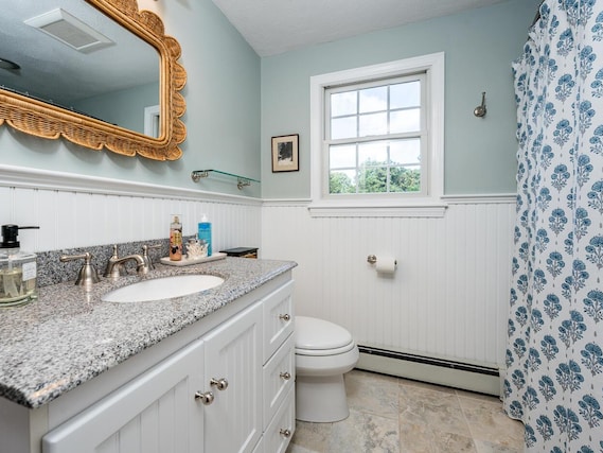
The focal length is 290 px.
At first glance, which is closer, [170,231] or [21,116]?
[21,116]

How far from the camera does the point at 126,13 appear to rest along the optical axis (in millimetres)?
1097

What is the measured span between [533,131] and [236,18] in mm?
1745

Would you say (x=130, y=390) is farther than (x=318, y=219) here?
No

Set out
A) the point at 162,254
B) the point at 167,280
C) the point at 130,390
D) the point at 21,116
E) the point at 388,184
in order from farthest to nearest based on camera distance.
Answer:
the point at 388,184 > the point at 162,254 > the point at 167,280 > the point at 21,116 > the point at 130,390

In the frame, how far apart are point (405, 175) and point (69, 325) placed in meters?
1.92

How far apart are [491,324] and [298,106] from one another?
1873 mm

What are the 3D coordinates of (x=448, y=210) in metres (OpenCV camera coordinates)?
(0.89, -0.10, 1.82)

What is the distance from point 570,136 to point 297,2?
1493 millimetres

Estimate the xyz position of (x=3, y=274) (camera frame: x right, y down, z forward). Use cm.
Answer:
(-70, 11, 65)

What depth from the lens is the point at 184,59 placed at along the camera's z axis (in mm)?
1435

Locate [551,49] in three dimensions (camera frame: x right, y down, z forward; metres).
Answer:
(1.00, -0.71, 1.22)

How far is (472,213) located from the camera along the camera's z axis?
1774 millimetres

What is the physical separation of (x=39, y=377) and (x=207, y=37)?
177 centimetres

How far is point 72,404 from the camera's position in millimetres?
400

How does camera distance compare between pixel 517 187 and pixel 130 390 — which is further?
pixel 517 187

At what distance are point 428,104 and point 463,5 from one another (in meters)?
0.54

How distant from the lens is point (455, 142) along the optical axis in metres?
1.81

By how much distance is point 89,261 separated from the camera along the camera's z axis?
89 centimetres

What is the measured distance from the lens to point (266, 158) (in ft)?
7.28

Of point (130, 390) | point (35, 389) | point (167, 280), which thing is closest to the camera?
point (35, 389)

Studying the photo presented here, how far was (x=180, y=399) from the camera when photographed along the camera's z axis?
0.60m

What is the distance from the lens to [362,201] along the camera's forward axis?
203cm
